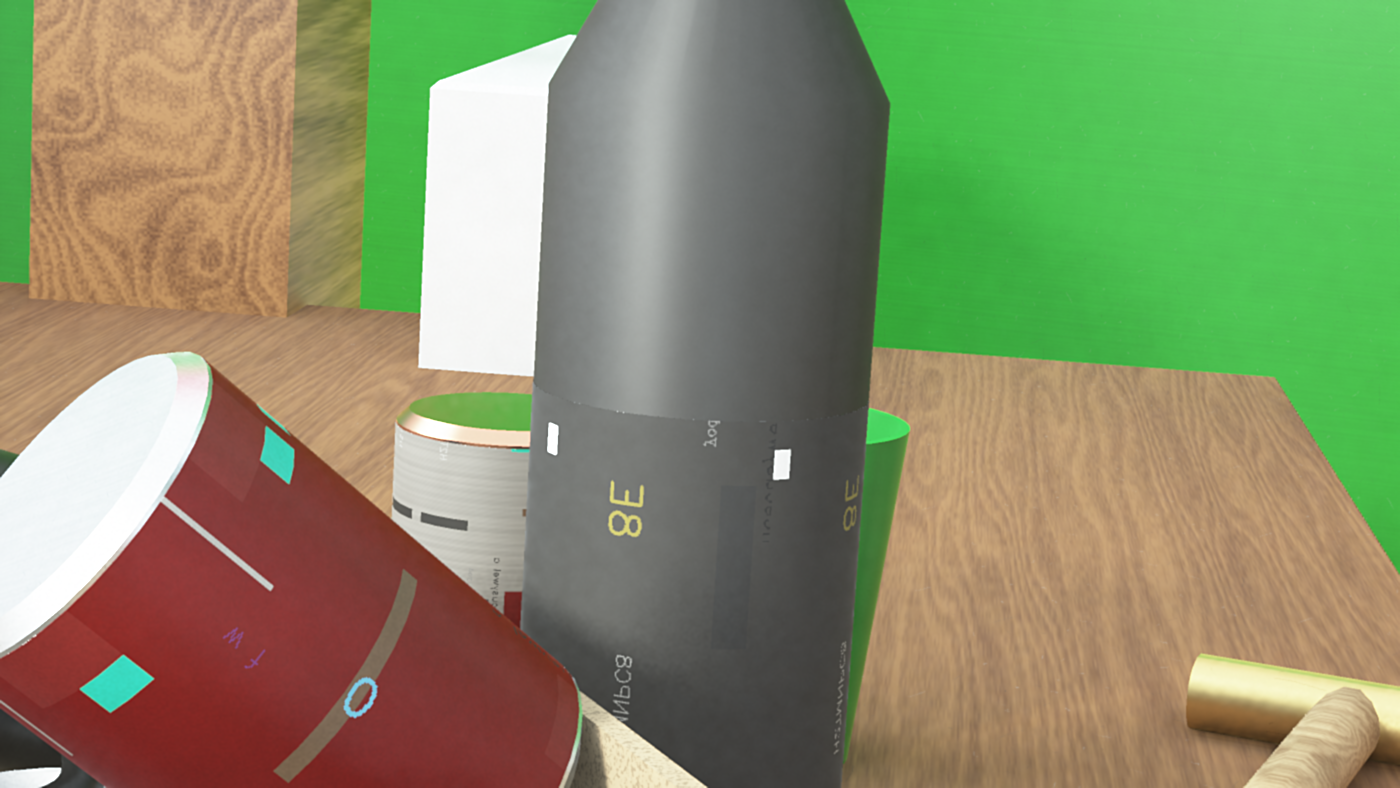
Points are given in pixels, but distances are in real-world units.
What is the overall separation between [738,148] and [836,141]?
2.7cm

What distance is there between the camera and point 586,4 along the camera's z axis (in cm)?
302.5

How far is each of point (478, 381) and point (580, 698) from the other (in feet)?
3.371

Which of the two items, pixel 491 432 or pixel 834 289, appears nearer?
pixel 834 289

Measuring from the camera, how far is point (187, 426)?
0.506m

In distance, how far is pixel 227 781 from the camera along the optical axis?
0.516 m

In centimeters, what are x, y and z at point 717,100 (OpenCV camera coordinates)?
(0.4, -7.1, 67.9)

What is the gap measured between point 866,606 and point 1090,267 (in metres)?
2.003

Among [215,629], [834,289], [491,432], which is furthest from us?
[491,432]

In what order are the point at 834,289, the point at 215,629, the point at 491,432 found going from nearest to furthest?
the point at 215,629
the point at 834,289
the point at 491,432

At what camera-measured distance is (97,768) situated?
52.2 centimetres

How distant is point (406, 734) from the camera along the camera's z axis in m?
0.524

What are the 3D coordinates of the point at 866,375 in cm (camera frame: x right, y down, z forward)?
(4.3, -0.5, 72.3)

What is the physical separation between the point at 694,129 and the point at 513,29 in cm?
241.0

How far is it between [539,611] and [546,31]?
236.7 cm

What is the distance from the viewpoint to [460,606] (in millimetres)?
543

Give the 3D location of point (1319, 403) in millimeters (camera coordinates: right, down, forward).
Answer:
(621, 10, 2819)

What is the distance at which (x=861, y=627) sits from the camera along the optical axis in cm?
91.7

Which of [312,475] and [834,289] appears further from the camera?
[834,289]

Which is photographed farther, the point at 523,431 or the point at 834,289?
the point at 523,431

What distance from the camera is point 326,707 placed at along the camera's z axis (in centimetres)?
51.5

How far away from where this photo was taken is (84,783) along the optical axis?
0.612m

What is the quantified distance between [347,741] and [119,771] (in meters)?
0.043
